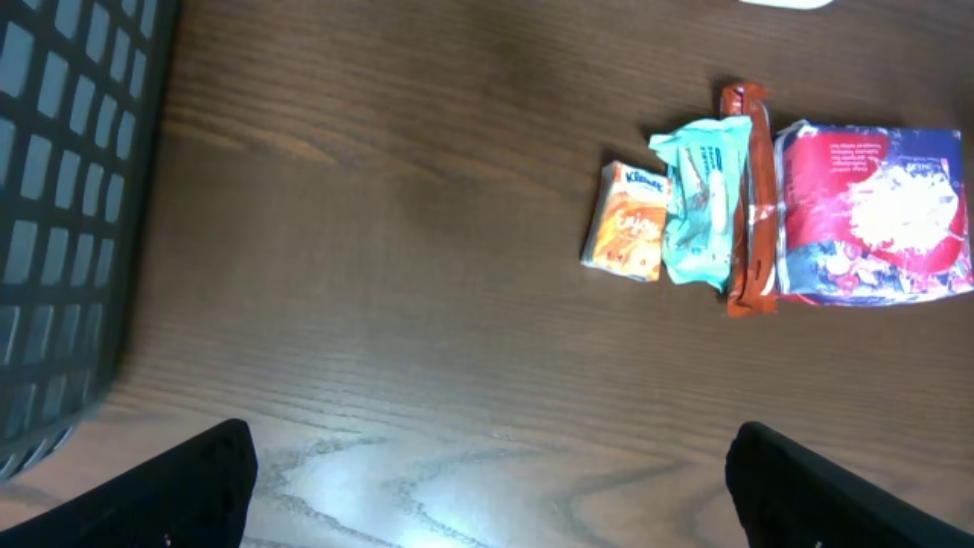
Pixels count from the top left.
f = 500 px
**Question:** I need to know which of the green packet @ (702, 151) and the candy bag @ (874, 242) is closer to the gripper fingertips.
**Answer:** the green packet

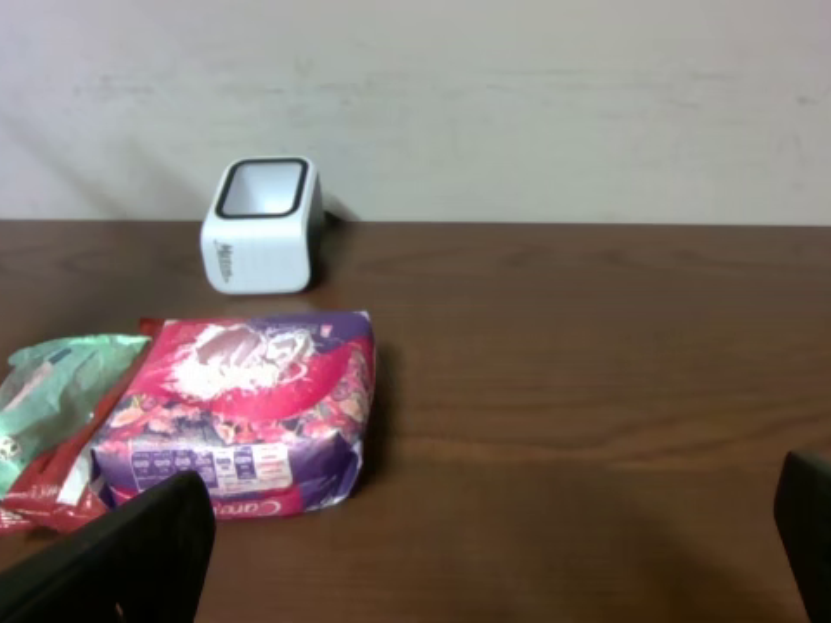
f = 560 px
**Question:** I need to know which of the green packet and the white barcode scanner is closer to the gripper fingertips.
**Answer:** the green packet

